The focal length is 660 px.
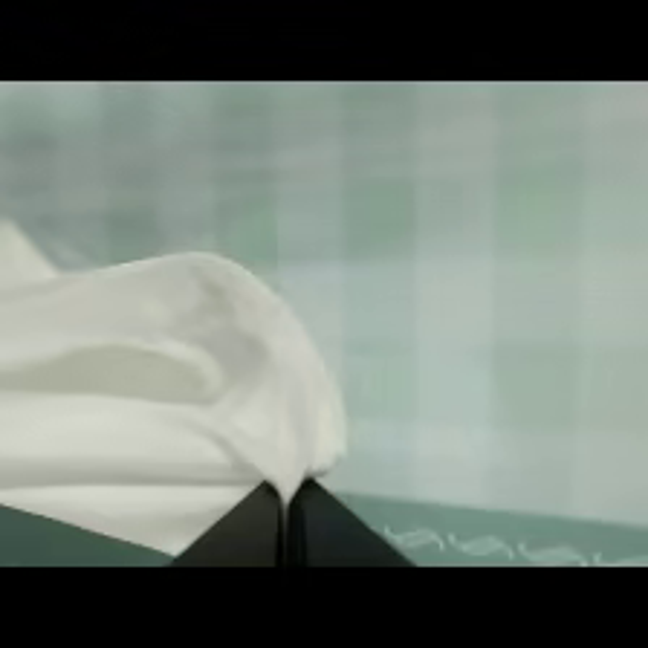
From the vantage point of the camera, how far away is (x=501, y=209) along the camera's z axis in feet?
1.00

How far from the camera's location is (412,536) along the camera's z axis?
343 mm

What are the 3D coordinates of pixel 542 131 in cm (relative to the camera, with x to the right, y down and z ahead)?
(11.5, -10.0, 29.2)

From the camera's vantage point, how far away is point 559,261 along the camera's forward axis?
0.982 feet

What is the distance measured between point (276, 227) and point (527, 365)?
5.70 inches

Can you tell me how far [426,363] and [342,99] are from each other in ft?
0.45

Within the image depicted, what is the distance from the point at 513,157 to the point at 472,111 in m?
0.03

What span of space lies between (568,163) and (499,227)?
38 millimetres

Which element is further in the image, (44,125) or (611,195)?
(44,125)

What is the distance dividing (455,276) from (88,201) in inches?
8.69

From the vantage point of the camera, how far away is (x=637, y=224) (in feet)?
0.93

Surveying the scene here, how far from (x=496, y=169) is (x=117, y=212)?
21.3 cm

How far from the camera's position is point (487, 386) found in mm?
323

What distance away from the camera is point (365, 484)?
1.159 feet

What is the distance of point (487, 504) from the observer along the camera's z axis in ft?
1.09

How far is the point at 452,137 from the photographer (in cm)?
30.7

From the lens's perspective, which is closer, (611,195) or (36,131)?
(611,195)

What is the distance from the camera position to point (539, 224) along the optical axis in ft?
0.98

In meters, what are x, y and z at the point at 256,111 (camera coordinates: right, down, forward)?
(-0.013, -0.129, 0.343)

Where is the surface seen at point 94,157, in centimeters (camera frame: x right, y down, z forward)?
(-11.0, -11.9, 38.9)
